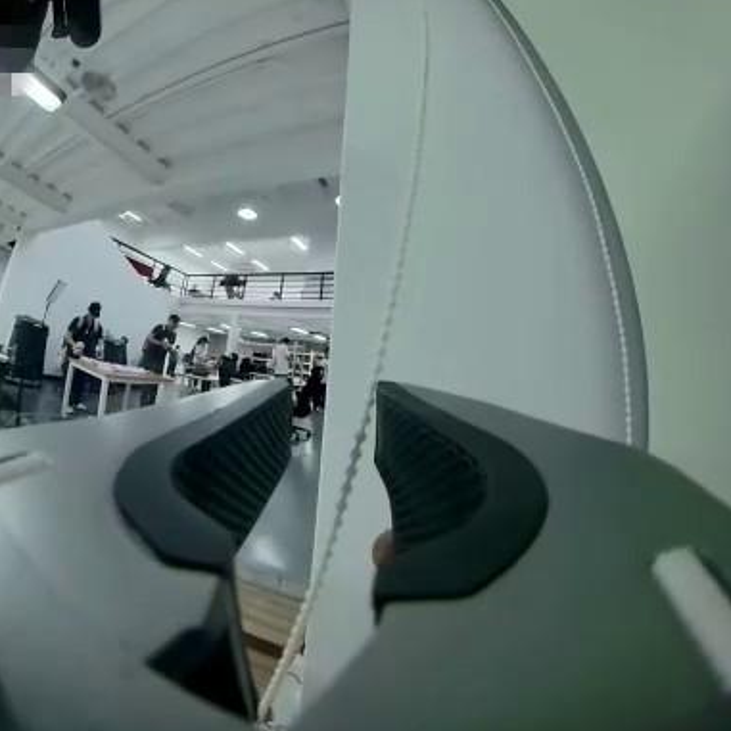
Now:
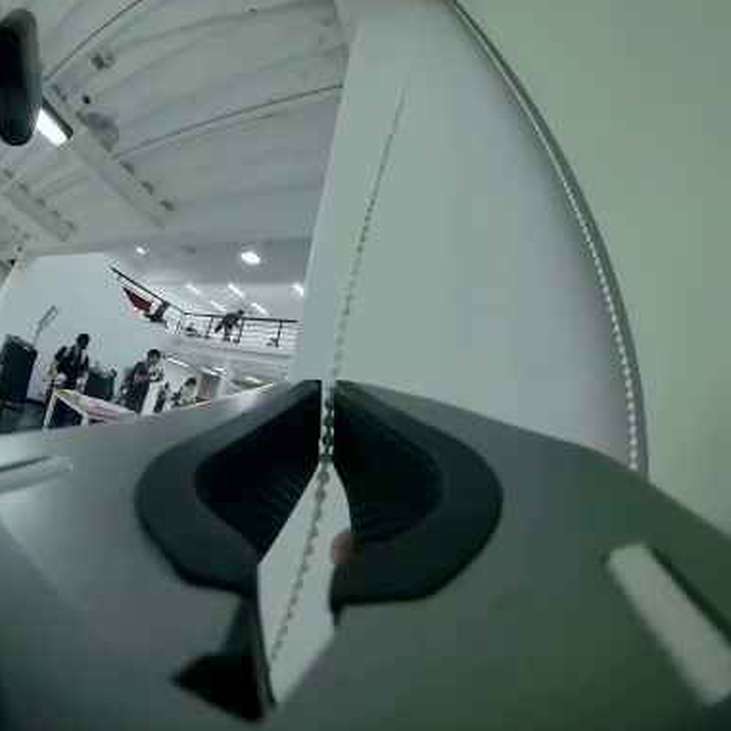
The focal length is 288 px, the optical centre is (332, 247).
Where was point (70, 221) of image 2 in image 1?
[66, 192]
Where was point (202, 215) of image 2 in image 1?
[201, 168]
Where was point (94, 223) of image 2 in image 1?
[92, 190]
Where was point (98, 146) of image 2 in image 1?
[91, 109]
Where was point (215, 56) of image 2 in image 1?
[207, 4]
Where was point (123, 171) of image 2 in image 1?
[118, 132]
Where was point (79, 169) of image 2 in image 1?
[74, 135]
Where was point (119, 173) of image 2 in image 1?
[114, 134]
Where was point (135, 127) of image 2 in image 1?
[129, 83]
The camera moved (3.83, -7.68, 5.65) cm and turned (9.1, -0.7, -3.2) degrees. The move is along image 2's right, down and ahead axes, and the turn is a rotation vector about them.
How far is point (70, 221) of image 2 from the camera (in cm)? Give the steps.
Same point in image 1: (66, 192)
Lens distortion: too large to triangulate
Estimated depth ≈ 255.9 cm
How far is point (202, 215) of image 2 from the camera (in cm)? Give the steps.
Same point in image 1: (201, 168)
Lens distortion: too large to triangulate
Estimated depth ≈ 200.3 cm
